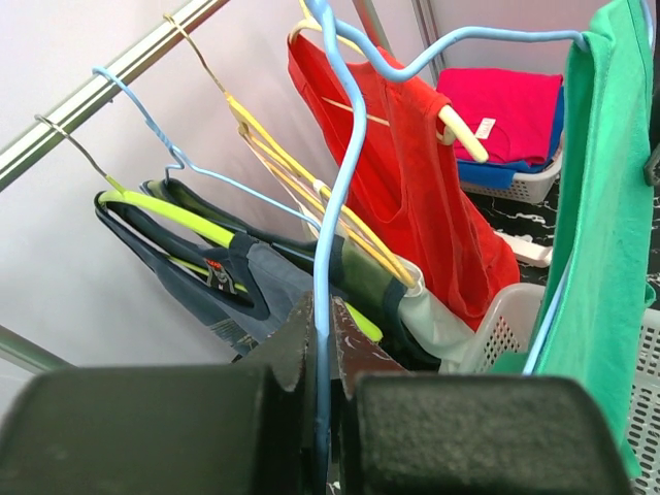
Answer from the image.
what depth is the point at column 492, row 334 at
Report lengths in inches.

It's 20.7 inches away.

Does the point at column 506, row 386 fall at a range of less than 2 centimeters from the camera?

no

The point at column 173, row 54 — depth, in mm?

558 millimeters or so.

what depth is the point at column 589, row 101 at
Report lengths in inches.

8.1 inches from the camera.

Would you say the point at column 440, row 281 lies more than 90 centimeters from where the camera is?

no

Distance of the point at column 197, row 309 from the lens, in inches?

20.3 inches, roughly.

